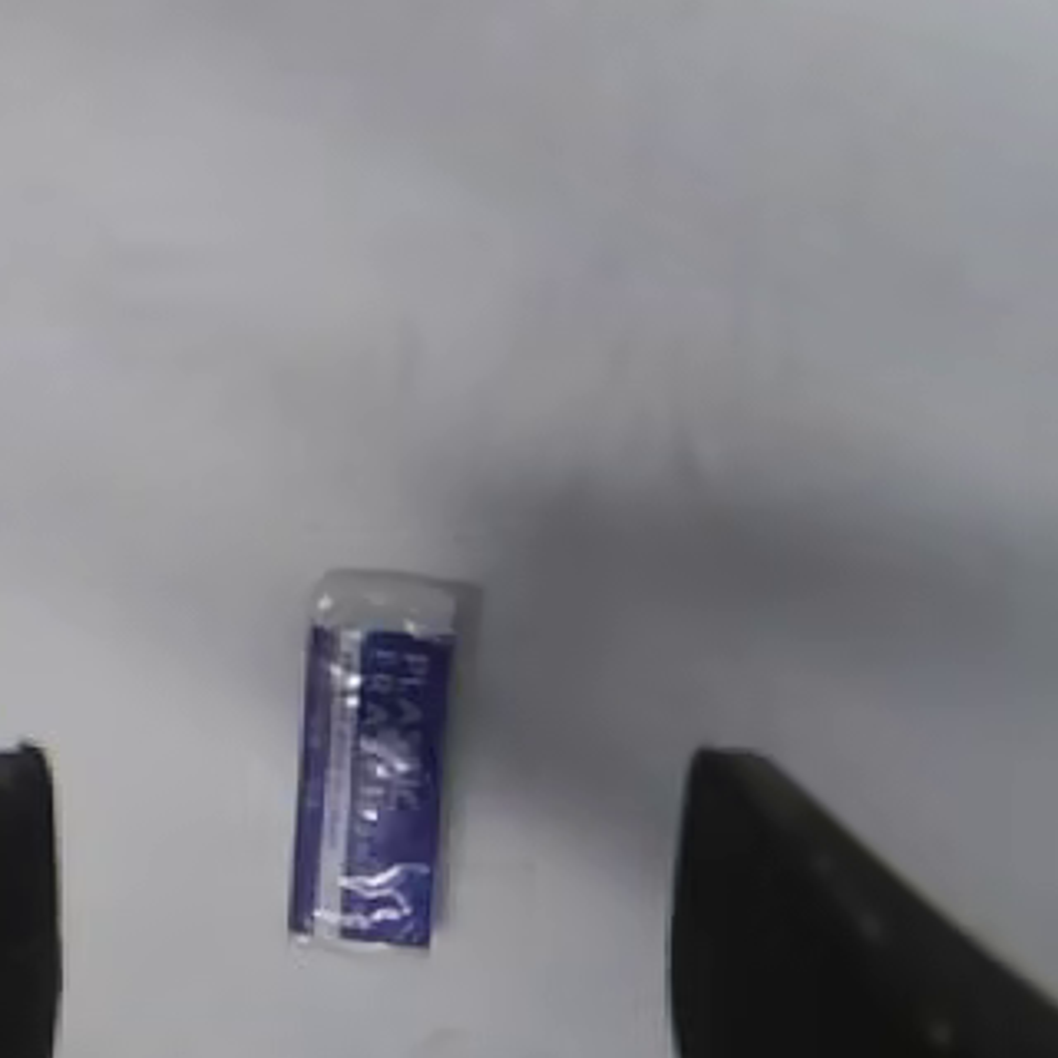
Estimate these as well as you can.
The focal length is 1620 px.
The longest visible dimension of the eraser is 5.4 centimeters.
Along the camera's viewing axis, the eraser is 23.3 centimeters out.
